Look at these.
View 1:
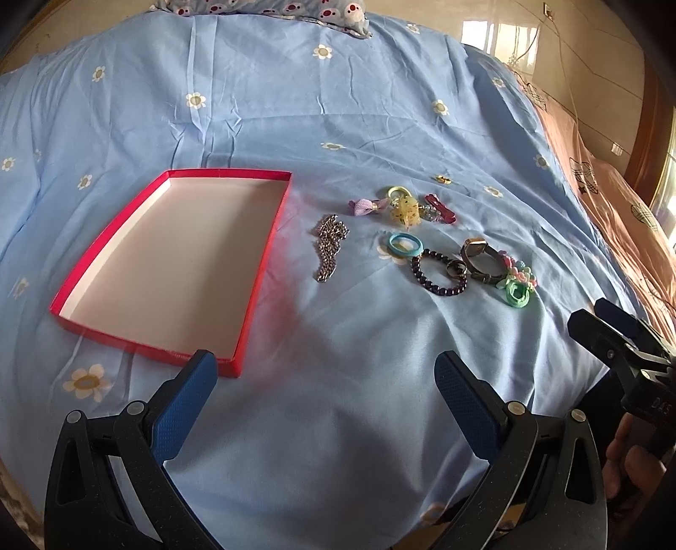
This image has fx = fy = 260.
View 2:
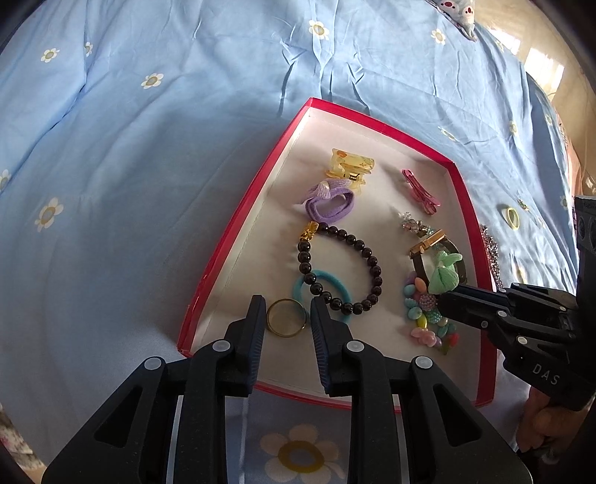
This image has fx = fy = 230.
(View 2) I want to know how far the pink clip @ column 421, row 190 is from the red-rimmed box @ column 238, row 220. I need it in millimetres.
191

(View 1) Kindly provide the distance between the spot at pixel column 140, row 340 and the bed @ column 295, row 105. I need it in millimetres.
551

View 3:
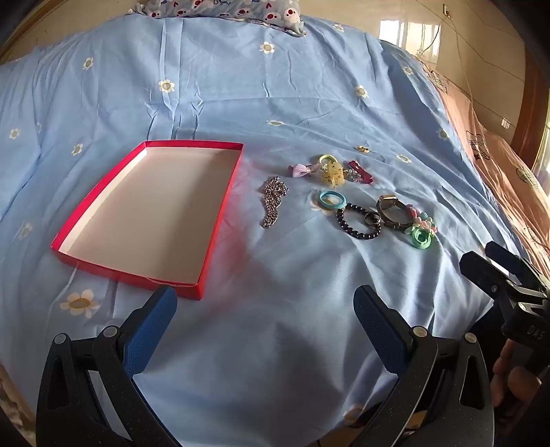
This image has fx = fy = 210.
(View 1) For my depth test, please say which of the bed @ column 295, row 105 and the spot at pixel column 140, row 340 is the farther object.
bed @ column 295, row 105

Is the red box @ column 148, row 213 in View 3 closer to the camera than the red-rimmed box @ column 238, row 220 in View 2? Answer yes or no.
no

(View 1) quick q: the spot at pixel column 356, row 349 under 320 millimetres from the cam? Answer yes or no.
yes

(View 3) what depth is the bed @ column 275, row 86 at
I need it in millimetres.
523

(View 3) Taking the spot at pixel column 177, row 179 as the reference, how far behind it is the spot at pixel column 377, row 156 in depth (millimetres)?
81

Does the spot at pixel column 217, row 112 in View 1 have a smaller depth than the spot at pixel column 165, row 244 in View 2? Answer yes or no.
no

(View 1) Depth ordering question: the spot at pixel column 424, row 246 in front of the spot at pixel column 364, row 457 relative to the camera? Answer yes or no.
no

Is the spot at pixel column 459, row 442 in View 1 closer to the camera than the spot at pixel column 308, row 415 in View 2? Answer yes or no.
no

